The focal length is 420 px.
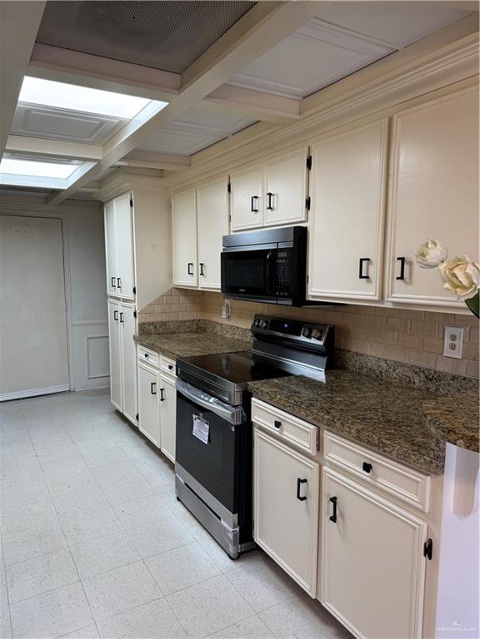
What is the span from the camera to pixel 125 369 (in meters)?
3.91

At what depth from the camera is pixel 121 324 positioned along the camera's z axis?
3.97m

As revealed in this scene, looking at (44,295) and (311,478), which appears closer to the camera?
(311,478)

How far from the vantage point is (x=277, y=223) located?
2.35 metres

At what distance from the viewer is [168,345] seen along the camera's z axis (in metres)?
3.16

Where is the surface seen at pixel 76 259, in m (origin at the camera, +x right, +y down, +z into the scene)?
(-1.95, -0.72, 5.03)

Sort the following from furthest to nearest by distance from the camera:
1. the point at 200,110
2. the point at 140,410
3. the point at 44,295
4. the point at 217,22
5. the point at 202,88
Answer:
the point at 44,295 > the point at 140,410 > the point at 200,110 > the point at 202,88 > the point at 217,22

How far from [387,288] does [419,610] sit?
112cm

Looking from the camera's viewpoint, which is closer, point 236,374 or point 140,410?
point 236,374

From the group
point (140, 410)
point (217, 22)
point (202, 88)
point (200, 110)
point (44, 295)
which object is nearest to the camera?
point (217, 22)

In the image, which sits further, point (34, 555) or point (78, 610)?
point (34, 555)

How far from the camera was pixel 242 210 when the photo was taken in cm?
265

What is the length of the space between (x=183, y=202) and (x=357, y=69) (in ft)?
6.35

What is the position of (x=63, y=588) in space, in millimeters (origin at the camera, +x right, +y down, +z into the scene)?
(-840, 1284, 2016)

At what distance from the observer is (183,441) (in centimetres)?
265

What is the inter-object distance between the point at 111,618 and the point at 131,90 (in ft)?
7.31

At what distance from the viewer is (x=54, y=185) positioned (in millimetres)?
3883

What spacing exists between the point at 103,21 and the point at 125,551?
240 centimetres

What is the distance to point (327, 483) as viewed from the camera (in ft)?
5.50

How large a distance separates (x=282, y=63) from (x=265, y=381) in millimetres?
1393

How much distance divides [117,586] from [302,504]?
3.28ft

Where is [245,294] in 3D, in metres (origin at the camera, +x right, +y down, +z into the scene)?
(0.03, -0.15, 2.61)

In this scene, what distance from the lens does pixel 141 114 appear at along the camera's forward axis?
7.13 ft
